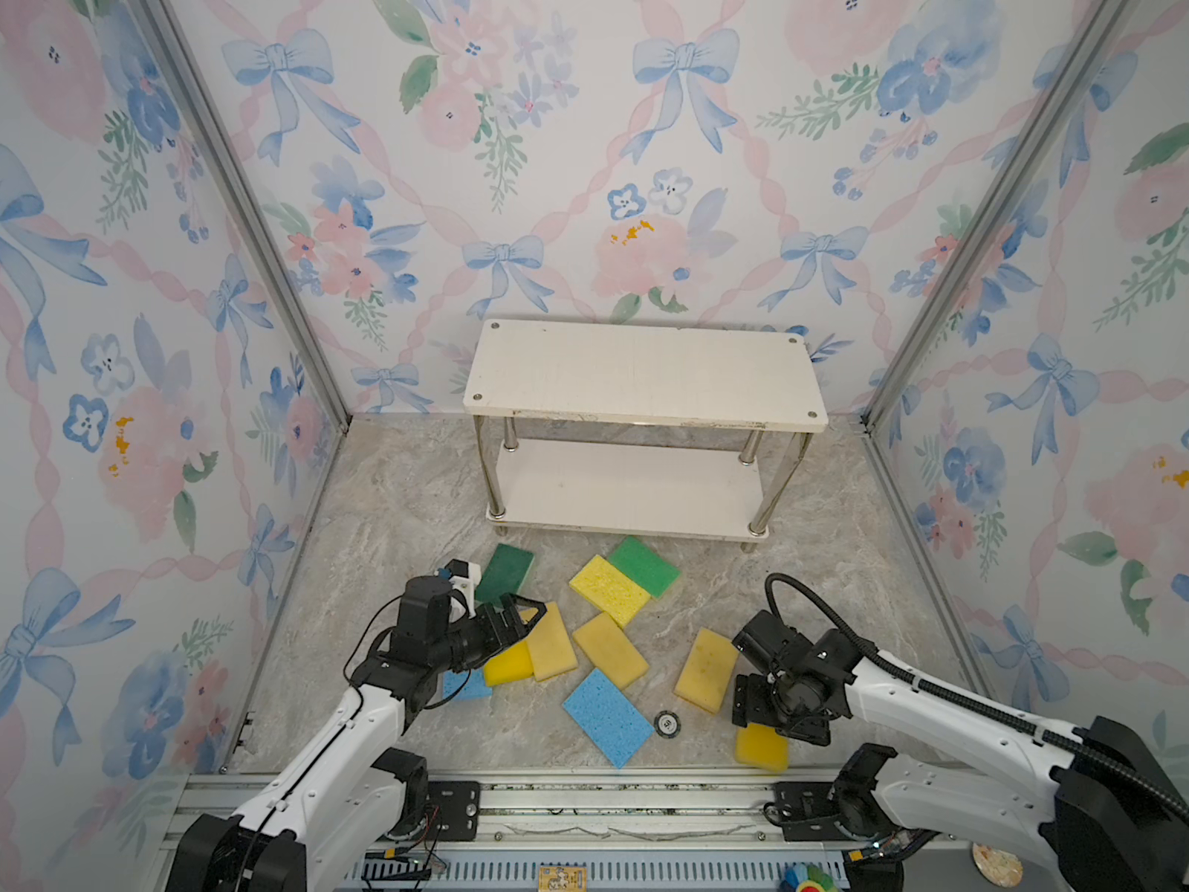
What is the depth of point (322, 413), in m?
1.203
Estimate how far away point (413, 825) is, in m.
0.677
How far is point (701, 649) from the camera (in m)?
0.887
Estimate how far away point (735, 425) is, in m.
0.755
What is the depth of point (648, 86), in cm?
79.0
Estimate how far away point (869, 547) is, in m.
1.031
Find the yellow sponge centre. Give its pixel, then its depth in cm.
(600, 639), 90.0 cm
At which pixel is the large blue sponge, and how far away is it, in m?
(611, 720), 0.810 m
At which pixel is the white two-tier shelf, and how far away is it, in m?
(573, 425), 1.219 m
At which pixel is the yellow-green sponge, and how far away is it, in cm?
(611, 591), 94.7 cm
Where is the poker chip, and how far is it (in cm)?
(667, 725), 83.0 cm
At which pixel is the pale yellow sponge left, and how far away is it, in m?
(551, 651), 0.882 m
